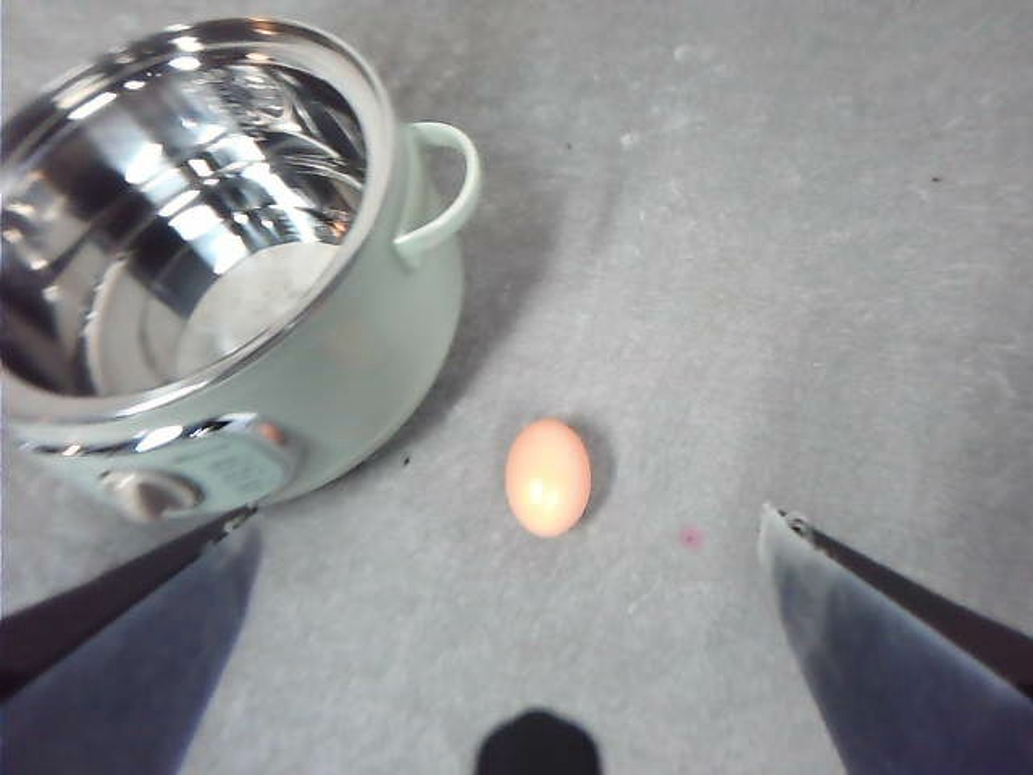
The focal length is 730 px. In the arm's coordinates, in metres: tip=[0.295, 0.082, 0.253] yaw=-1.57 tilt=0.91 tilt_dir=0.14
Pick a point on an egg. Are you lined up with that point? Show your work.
Egg: at (547, 475)
Spot straight below the gripper: (606, 698)
Gap right in the picture ≈ -0.022 m
Gap up in the picture ≈ 0.094 m
Picture right, in the arm's axes = (cos(yaw), sin(yaw)) = (cos(-1.57), sin(-1.57)) = (0.001, -1.000)
Picture up, in the arm's axes = (-sin(yaw), cos(yaw)) = (1.000, 0.001)
Move = gap right × picture right + gap up × picture up = -0.022 × (0.001, -1.000) + 0.094 × (1.000, 0.001) = (0.094, 0.022) m
New position = tip + move = (0.295, 0.082) + (0.094, 0.022) = (0.389, 0.104) m
Distance to move = √(0.094² + 0.022²) = 0.097 m
Lined up (within 0.02 m)? 0.097 ≥ 0.02, so no
